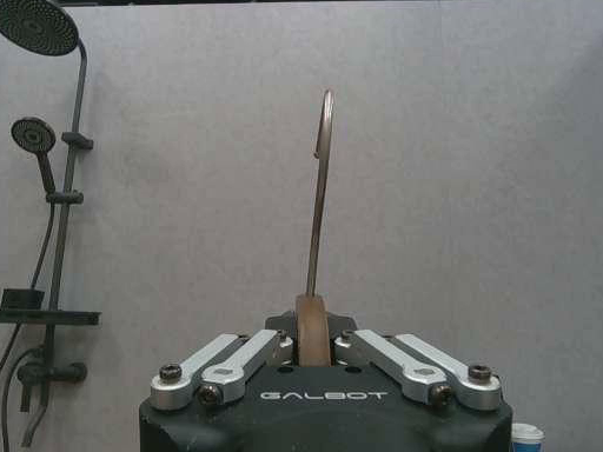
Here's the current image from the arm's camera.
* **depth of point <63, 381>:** 1.3 metres
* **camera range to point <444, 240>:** 1.4 metres
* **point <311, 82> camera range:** 1.5 metres
